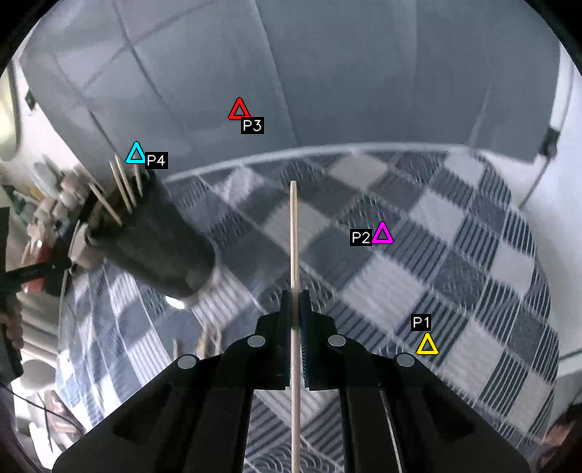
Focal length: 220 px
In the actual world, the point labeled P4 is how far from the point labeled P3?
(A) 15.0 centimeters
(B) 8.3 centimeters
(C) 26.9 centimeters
(C) 26.9 centimeters
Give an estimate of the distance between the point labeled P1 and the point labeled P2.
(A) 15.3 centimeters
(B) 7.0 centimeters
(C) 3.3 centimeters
(A) 15.3 centimeters
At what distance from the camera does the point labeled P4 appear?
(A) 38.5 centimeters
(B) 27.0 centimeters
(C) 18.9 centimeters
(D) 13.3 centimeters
(A) 38.5 centimeters
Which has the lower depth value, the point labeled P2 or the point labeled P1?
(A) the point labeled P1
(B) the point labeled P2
(A) the point labeled P1
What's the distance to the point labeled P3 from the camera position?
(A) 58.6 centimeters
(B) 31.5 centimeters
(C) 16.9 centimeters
(B) 31.5 centimeters
